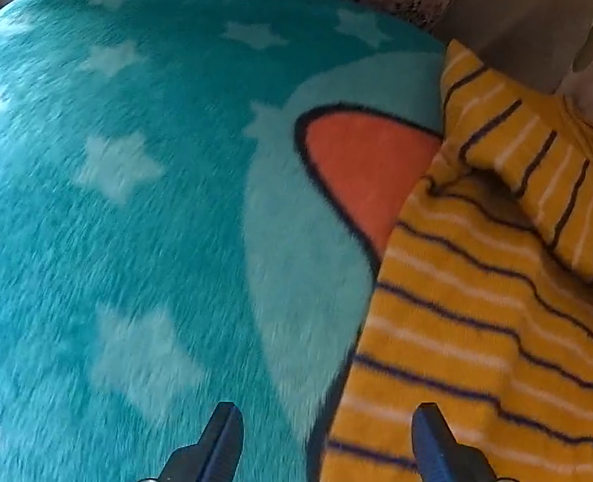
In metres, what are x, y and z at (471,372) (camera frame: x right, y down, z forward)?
(0.091, 0.066, 0.185)

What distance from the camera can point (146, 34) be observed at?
308mm

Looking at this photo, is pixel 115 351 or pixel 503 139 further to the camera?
pixel 503 139

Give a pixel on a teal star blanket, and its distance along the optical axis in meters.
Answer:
(73, 209), 0.218 meters

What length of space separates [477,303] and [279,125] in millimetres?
178

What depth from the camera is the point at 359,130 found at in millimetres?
290

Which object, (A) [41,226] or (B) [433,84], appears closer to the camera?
(A) [41,226]

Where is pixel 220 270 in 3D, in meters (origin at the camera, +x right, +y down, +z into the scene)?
(-0.042, 0.016, 0.217)

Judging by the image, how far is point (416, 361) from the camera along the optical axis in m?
0.189

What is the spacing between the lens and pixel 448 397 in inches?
7.04

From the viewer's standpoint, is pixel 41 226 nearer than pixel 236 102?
Yes

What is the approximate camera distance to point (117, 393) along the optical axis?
17.0cm

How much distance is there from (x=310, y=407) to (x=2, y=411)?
168mm

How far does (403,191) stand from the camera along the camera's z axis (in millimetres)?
269

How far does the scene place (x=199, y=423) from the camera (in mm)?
171

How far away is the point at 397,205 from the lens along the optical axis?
262 mm

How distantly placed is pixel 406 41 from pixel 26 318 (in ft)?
1.303

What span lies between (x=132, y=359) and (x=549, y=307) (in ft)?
0.827
